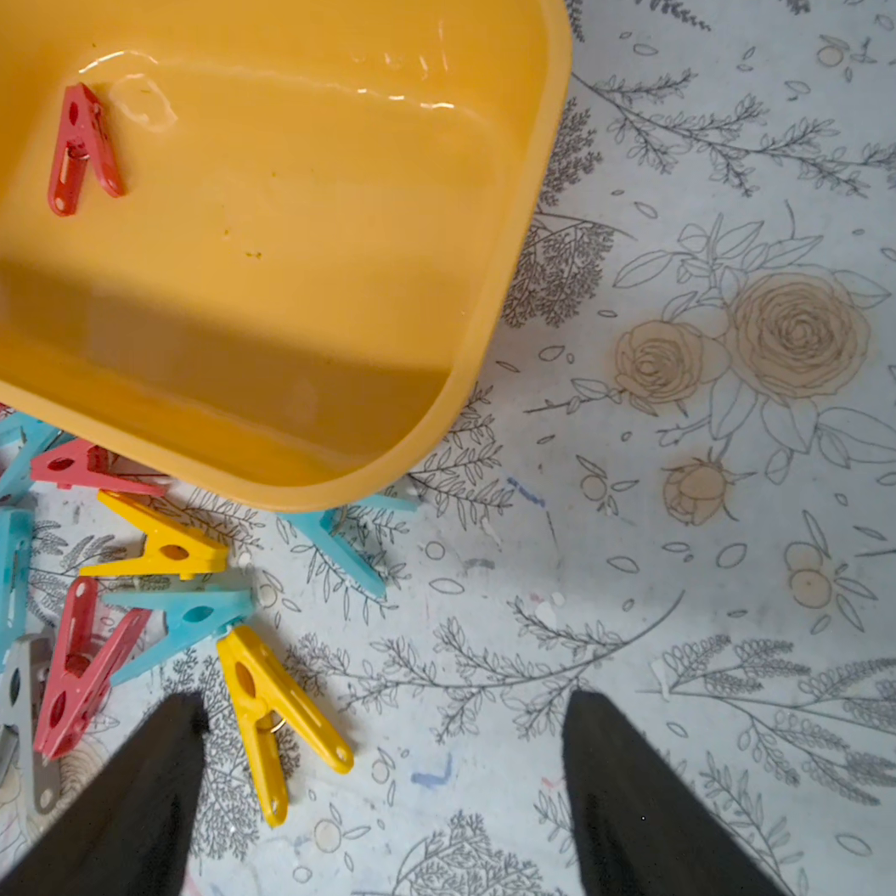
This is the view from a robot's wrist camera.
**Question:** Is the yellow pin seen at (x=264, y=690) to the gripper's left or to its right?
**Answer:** left

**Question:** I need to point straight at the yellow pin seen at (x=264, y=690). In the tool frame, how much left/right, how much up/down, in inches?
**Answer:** left 1.6, then down 3.0

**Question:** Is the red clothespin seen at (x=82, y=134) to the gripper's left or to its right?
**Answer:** left

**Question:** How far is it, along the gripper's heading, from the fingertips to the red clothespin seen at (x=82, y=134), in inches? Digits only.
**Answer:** 8.1

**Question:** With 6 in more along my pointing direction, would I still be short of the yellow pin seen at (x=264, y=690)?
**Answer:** No

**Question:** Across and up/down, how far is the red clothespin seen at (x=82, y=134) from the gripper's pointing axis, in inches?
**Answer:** left 5.2, then up 2.9

